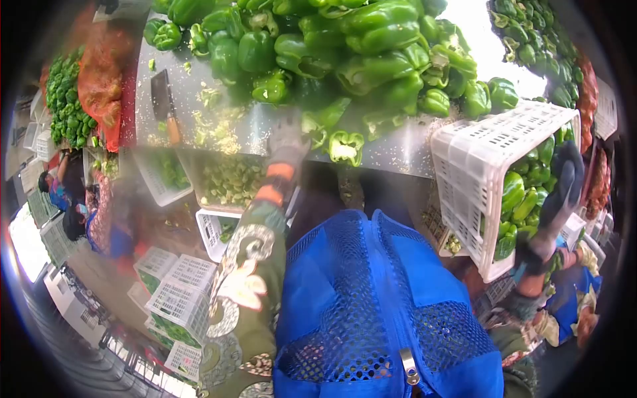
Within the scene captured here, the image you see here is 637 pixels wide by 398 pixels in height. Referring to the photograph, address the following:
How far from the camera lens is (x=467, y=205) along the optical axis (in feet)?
1.29

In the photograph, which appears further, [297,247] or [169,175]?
[169,175]

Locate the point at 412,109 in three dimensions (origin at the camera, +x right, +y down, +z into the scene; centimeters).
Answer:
(23.0, -18.6, 42.8)

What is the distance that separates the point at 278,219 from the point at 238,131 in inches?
11.85

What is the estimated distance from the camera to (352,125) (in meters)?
0.54

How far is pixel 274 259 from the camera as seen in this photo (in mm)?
296

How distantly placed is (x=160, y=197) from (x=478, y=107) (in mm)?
1477

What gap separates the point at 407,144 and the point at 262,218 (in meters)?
0.41

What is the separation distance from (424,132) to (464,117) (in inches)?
6.00

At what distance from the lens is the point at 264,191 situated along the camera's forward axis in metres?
0.35

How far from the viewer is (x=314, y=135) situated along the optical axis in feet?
1.58

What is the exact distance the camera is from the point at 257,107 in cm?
47.5

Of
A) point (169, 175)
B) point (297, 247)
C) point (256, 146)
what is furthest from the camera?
point (169, 175)

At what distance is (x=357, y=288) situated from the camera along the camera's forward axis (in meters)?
0.18

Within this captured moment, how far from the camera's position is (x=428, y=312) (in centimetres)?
16.7

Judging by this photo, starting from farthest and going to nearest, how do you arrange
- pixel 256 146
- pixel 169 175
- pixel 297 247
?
pixel 169 175
pixel 256 146
pixel 297 247

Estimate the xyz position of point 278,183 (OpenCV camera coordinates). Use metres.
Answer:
(-0.070, -0.006, 0.369)

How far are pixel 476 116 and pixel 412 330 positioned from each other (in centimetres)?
56.7

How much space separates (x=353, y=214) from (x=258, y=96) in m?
0.33

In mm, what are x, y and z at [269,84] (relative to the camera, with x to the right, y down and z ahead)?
(-105, -227, 406)

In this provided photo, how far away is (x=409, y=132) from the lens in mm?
491
